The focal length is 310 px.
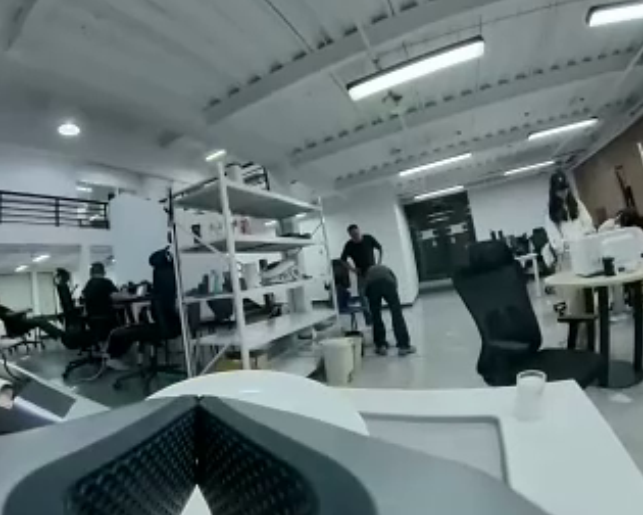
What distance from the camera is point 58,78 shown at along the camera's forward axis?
1.121 meters

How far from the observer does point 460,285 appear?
1.424 m

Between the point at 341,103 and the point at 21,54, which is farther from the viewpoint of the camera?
the point at 341,103

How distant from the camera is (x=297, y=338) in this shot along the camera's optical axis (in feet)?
8.418

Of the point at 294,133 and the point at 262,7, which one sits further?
the point at 294,133

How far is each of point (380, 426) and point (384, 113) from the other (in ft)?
10.270

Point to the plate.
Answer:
[256, 391]

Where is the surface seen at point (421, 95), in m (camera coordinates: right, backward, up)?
(0.982, -2.779, 1.451)

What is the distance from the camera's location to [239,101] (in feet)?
6.792

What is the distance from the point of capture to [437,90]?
2751 mm

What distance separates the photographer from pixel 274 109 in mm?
2535

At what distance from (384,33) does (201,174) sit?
433.4cm

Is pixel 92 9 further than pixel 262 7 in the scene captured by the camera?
No

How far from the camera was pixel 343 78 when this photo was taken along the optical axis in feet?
7.560

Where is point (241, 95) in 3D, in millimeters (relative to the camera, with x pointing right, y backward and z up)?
(-515, -2061, 1194)

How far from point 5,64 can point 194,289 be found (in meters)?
1.755

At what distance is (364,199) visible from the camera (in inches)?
181.71

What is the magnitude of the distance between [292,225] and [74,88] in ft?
7.481
